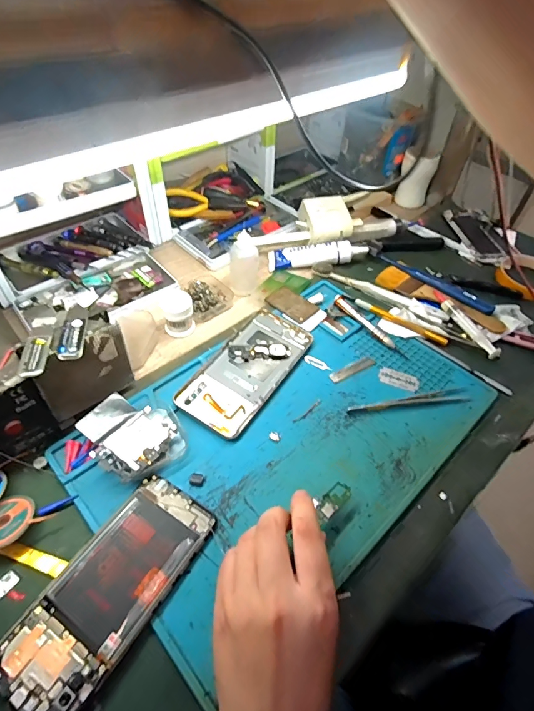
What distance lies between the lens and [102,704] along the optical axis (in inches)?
9.94

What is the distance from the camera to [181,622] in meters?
0.28

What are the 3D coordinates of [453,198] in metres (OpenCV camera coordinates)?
(0.316, -0.267, 0.684)

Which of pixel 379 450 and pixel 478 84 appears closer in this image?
pixel 478 84

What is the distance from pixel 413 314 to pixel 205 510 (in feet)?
1.09

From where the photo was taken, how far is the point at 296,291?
52.4cm

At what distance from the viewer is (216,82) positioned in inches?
11.44

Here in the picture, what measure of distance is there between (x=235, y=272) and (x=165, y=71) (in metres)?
0.26

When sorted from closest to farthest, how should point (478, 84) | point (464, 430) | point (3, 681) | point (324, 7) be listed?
point (478, 84)
point (3, 681)
point (324, 7)
point (464, 430)

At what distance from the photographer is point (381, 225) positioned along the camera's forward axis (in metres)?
0.59

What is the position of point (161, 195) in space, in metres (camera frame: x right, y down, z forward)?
(-0.141, -0.214, 0.540)

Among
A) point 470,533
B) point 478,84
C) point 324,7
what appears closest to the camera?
point 478,84

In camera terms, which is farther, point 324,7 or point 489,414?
point 489,414

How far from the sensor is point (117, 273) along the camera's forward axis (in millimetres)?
535

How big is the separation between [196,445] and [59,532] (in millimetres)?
125

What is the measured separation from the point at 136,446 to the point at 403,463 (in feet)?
0.78

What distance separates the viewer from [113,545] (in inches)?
11.91

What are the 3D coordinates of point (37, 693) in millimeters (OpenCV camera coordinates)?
(-141, 208, 247)

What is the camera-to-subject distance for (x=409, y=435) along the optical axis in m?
0.39

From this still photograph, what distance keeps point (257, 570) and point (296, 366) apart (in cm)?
23.0

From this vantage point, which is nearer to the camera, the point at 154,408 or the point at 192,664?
the point at 192,664

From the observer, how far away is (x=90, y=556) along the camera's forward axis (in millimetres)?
298

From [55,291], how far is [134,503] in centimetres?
31.4
